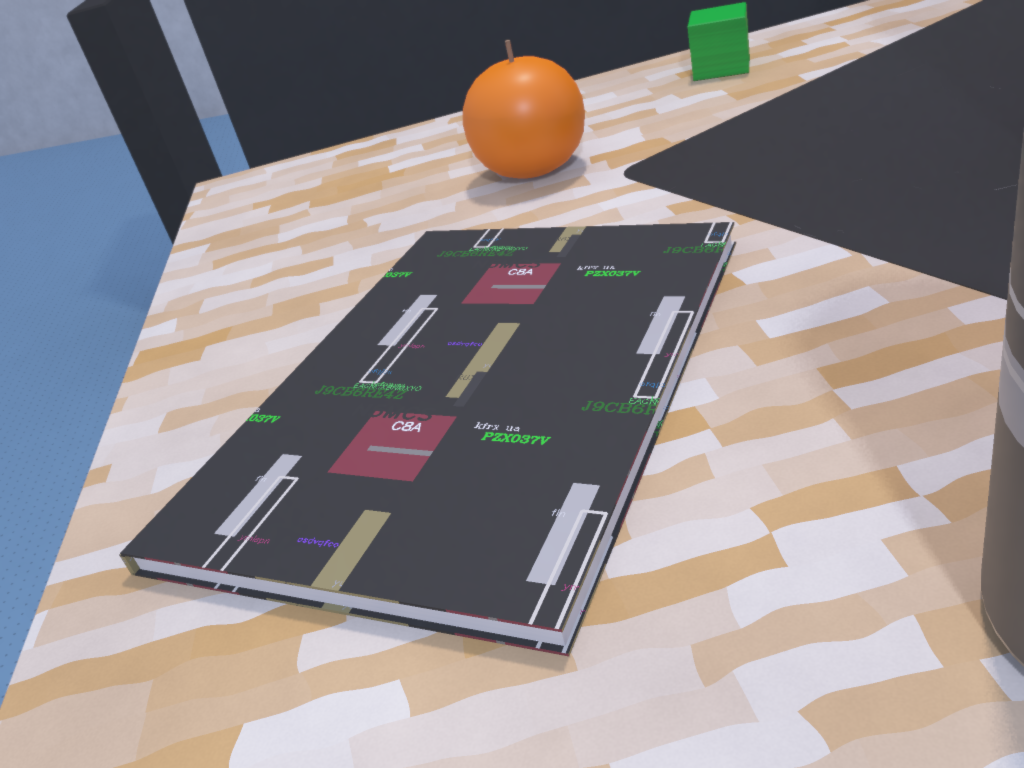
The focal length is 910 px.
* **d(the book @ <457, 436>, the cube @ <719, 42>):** 0.35 metres
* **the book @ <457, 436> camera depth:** 0.28 metres
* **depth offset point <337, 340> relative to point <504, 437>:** 0.07 metres
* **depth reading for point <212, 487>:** 0.28 metres
